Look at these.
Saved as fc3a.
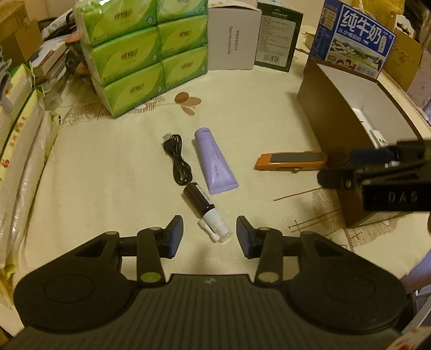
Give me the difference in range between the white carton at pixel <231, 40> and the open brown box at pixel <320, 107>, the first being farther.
0.086 m

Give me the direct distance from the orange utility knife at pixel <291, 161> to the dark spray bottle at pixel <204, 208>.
0.163 m

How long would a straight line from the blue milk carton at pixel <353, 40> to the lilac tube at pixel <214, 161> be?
0.498 m

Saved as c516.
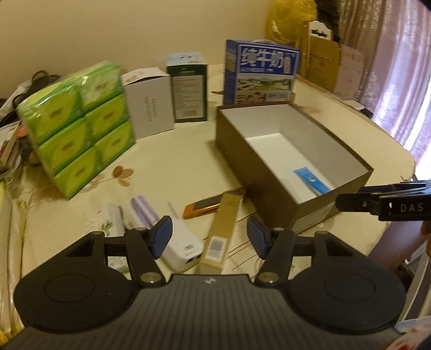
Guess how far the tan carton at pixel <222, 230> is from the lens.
0.301 m

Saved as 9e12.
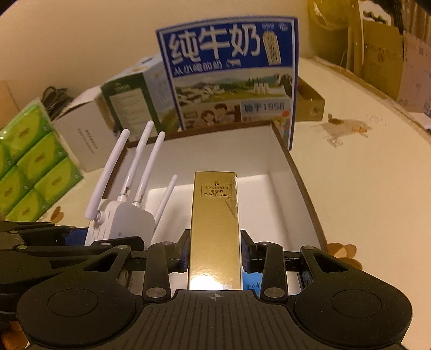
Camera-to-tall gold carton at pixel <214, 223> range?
0.129 m

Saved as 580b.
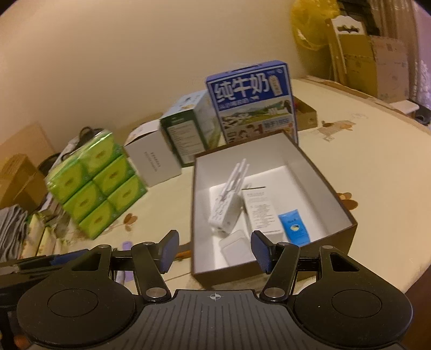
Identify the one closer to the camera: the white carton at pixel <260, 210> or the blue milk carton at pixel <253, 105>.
the white carton

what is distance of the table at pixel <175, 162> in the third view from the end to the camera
0.515 m

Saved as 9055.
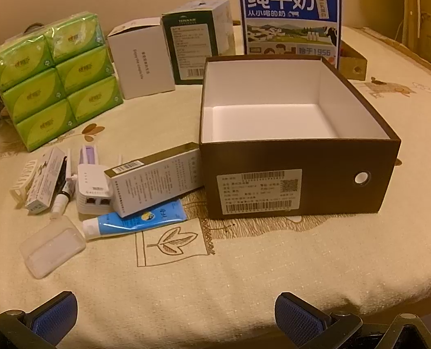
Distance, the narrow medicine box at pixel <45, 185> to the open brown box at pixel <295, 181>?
0.383 m

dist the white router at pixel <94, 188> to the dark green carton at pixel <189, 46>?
0.477 m

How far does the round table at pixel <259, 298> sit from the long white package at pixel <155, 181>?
0.201 m

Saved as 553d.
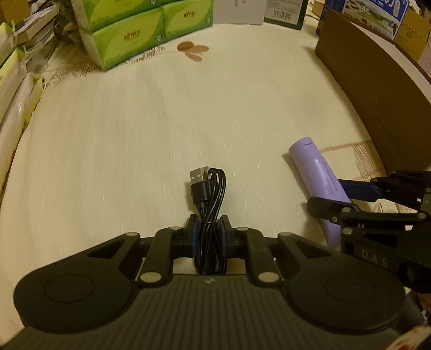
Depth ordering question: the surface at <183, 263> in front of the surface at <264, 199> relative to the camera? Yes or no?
yes

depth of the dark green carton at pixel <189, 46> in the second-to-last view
0.720 m

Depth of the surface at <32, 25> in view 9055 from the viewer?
1.117 m

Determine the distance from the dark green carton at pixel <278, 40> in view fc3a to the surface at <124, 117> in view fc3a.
0.450 m

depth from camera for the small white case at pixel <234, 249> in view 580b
0.400 m

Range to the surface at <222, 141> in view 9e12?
0.315 m

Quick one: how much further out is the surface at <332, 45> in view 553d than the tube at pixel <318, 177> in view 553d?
0.109 m

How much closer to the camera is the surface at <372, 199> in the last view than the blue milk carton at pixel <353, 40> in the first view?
0.205 m

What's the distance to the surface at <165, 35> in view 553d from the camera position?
0.313 m

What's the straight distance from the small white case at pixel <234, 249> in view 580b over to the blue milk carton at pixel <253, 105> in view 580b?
0.374 m

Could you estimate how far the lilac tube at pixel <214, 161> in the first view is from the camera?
0.303 m

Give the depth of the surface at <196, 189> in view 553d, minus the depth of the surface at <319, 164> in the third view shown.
-0.220 m

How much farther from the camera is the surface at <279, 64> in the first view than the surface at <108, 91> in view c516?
0.090 m

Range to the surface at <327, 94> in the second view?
1.020 m

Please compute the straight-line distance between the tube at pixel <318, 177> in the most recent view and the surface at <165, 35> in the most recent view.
0.354 m

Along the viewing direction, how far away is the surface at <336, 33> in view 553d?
0.252 m

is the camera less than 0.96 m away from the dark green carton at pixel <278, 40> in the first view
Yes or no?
yes

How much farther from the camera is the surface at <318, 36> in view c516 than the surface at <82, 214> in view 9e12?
0.676 m

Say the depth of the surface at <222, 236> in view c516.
0.293 m

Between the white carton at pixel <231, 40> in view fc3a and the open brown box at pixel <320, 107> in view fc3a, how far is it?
0.276 m

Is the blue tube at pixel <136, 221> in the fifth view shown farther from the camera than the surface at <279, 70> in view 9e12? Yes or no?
yes

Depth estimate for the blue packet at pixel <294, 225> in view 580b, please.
0.390 m

